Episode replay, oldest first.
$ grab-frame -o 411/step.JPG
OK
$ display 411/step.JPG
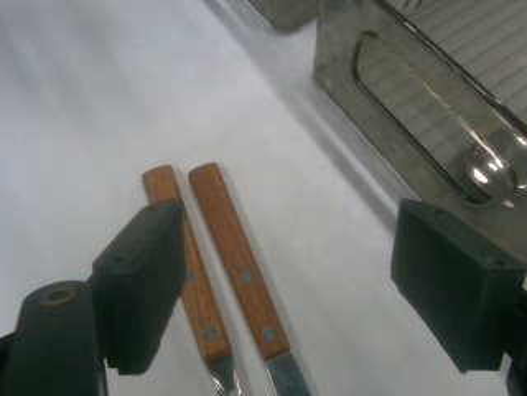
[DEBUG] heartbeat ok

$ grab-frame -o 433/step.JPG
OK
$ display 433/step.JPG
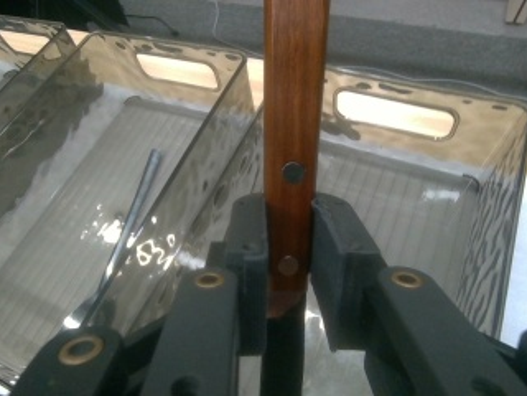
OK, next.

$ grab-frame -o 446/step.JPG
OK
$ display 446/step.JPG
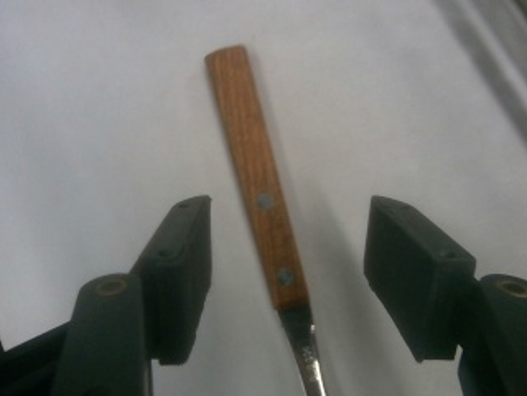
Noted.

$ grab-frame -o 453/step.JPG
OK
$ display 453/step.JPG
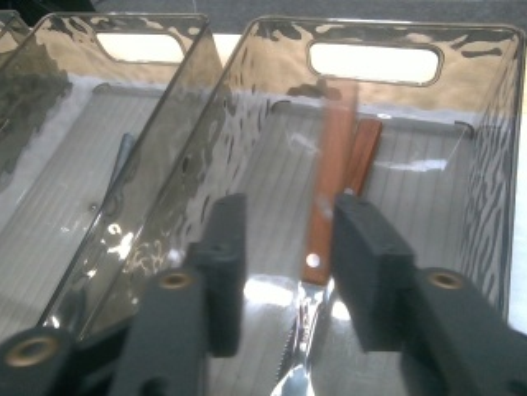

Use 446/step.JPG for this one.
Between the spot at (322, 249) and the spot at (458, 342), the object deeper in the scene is the spot at (322, 249).
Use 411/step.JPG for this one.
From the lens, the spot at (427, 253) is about 3.3 inches away.
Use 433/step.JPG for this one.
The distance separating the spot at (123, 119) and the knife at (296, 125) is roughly 12.6 inches.
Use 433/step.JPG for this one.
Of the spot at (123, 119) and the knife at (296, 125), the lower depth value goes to the knife at (296, 125).
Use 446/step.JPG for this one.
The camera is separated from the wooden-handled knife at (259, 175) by 5.0 inches.
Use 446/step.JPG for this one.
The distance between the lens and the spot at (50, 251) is 5.6 inches.
